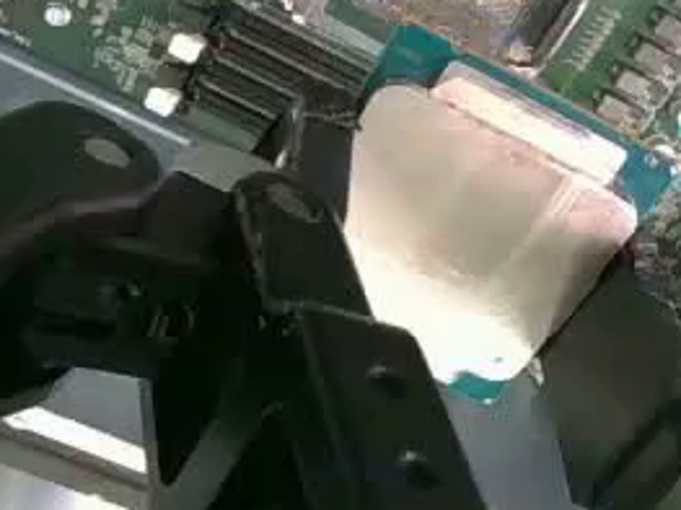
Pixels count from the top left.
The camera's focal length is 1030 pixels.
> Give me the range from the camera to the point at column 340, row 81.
Around 13.0 in.
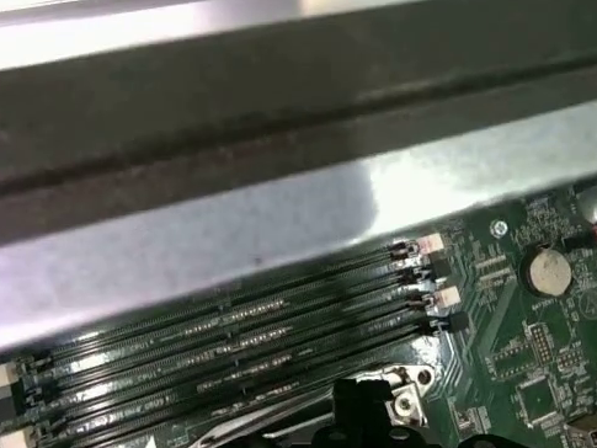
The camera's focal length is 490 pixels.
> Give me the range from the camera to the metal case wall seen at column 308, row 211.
Around 1.5 in.
